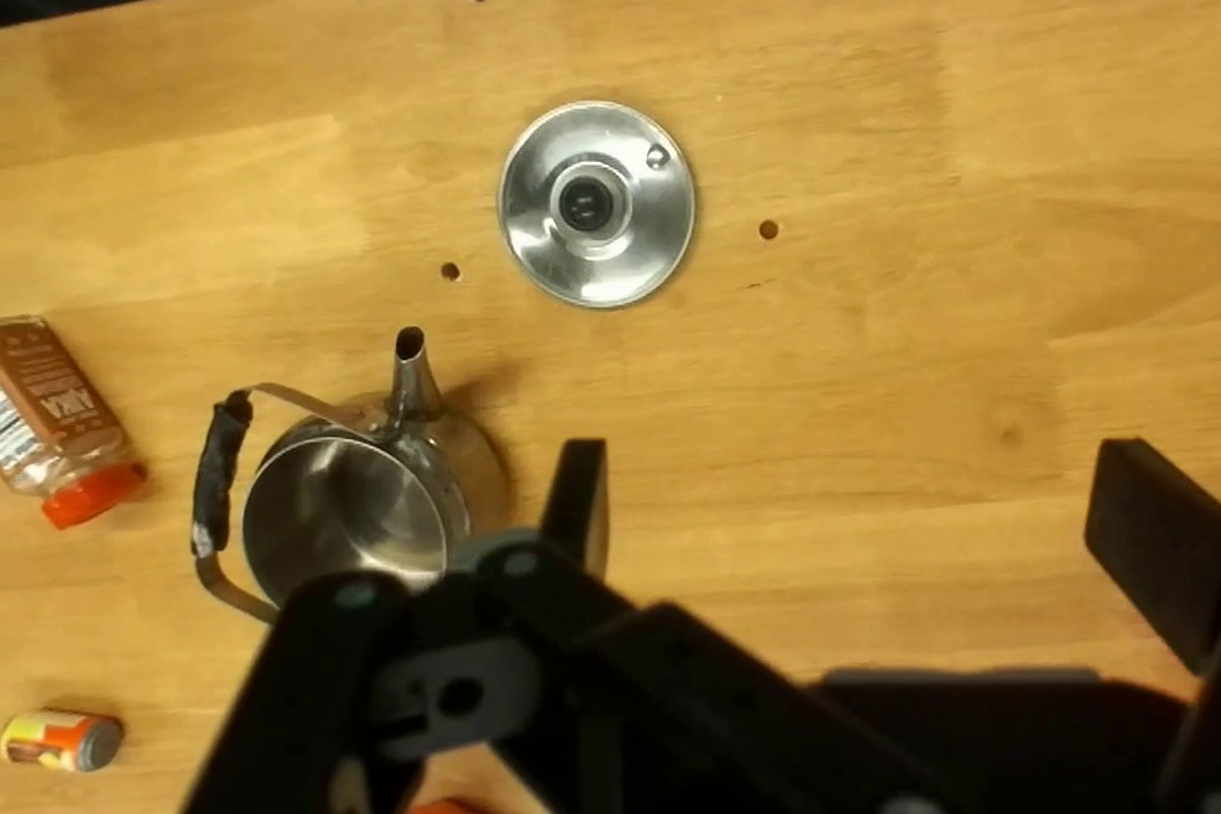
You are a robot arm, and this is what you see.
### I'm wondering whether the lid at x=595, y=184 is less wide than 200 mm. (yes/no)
yes

